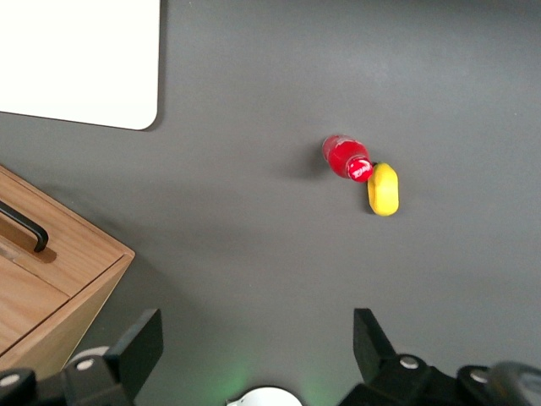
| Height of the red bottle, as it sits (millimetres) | 180 |
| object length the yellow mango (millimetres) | 83 |
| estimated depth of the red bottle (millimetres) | 384 |
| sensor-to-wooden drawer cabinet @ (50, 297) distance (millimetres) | 414 |
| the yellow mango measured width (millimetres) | 45 |
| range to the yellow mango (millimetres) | 495 |
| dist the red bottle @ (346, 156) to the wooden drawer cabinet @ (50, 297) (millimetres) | 413 |
